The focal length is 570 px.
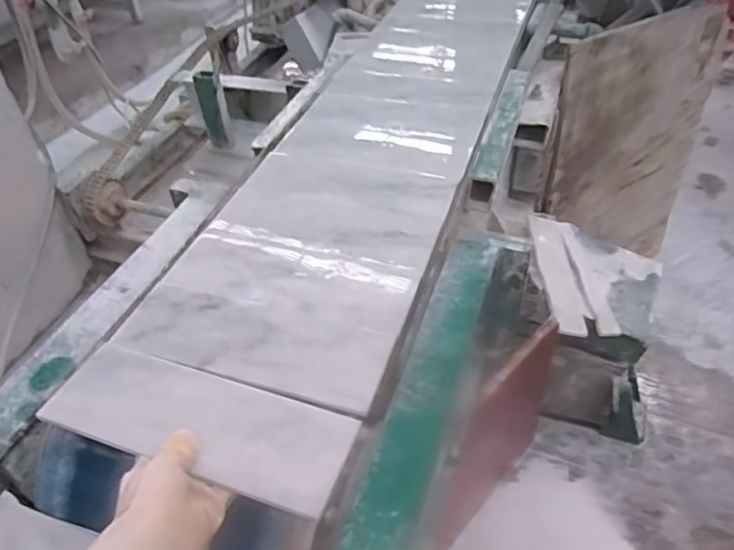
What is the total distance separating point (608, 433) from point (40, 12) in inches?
93.52

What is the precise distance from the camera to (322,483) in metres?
0.510

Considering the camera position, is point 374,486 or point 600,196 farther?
point 600,196

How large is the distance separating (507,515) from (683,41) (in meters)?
1.097

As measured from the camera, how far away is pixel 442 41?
1.174m

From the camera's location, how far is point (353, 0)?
59.60 inches

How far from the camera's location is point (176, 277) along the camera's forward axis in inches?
27.51

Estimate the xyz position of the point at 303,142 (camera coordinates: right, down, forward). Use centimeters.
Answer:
(-10.0, -20.9, 90.7)

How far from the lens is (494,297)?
791 mm

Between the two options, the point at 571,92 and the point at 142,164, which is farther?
the point at 142,164

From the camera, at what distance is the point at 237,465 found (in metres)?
0.517

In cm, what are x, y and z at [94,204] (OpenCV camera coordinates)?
(-74.2, -19.3, 156.1)

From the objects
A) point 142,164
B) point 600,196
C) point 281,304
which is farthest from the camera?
point 142,164

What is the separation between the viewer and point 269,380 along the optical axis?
0.597m

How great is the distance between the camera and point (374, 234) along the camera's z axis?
2.436 ft

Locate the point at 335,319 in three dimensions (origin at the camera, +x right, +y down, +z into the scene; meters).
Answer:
(-0.036, 0.050, 0.646)

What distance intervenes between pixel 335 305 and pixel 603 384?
807mm

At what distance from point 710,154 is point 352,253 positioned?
1.884 meters

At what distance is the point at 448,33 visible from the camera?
3.933 feet

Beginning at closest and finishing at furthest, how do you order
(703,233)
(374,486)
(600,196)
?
(374,486), (600,196), (703,233)

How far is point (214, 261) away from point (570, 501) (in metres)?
0.941

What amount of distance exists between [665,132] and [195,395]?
1.337m
